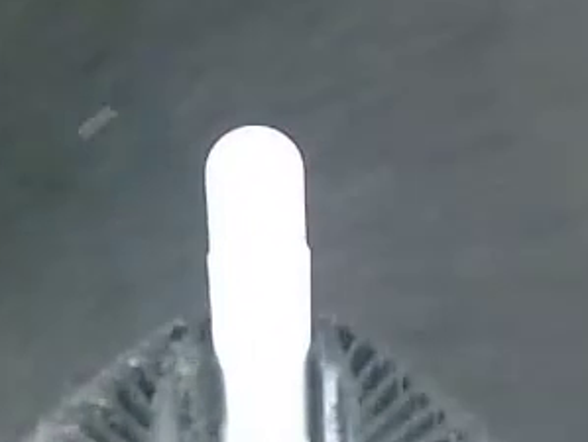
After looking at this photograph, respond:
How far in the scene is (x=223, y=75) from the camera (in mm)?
262

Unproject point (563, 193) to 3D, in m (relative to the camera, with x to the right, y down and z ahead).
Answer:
(0.088, -0.009, 0.286)

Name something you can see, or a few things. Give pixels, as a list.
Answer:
- white pen (254, 258)

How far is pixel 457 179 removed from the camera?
277mm

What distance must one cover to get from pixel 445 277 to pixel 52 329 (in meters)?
0.117

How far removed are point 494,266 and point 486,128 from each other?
0.145 ft

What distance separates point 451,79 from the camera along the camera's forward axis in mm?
279

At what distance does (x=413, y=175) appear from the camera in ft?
0.897

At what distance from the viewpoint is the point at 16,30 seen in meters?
0.252

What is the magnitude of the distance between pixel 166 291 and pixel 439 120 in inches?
3.92

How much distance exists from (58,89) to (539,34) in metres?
0.152

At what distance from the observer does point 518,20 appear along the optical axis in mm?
286

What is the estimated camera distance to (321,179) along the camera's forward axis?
0.266 meters

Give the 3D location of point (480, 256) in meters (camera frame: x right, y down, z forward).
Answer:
(0.059, 0.011, 0.276)

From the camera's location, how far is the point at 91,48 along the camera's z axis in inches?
10.05
